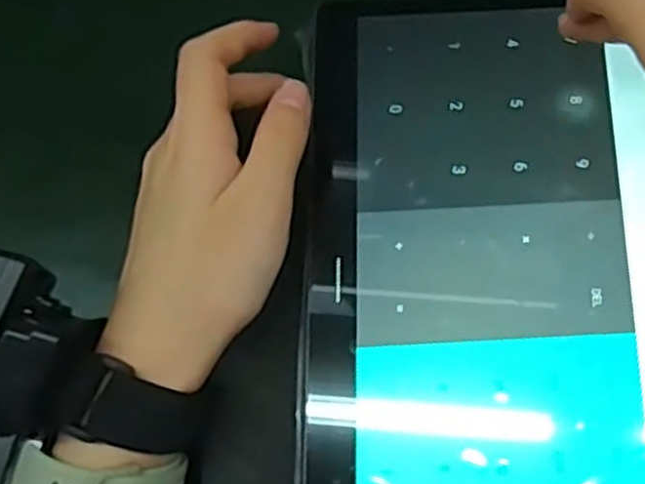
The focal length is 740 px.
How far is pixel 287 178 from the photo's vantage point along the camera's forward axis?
0.282m

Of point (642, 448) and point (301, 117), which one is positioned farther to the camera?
point (301, 117)

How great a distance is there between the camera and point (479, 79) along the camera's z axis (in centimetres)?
30.8

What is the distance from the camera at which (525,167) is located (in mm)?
290

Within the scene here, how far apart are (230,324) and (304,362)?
3.1 cm

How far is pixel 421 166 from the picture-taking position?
0.984 feet

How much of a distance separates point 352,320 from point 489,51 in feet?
0.423

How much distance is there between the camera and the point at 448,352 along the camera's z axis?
0.901ft

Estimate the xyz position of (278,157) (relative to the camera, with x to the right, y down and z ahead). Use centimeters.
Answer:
(-1.5, -3.1, 28.2)

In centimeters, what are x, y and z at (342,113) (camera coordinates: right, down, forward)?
(0.9, -5.3, 31.5)

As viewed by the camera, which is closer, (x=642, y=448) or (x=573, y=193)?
(x=642, y=448)

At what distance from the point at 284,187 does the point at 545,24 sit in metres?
0.134

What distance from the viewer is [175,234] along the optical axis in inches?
10.71

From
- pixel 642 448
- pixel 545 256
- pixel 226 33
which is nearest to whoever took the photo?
pixel 642 448

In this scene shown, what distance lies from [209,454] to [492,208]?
0.467 feet

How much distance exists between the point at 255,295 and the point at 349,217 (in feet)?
0.168

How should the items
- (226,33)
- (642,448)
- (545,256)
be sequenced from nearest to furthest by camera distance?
(642,448)
(545,256)
(226,33)

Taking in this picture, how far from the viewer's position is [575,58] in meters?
0.300

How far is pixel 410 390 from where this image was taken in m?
0.272

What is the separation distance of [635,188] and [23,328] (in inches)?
8.65

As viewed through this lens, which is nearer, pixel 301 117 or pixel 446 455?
pixel 446 455

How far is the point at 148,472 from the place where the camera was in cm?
26.8

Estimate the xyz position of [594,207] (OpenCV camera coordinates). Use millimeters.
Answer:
(107, -14, 278)
